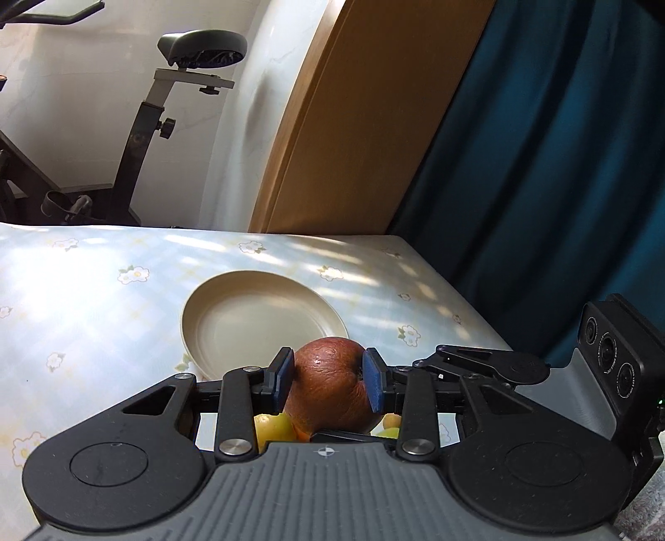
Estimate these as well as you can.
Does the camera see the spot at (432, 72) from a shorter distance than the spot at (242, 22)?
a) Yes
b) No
a
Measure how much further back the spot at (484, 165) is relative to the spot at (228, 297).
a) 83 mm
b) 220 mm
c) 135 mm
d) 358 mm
b
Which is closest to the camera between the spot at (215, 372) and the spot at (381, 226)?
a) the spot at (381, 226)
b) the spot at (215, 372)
b
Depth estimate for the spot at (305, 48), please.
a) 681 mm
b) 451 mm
b
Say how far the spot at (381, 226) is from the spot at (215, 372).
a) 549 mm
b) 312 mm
a
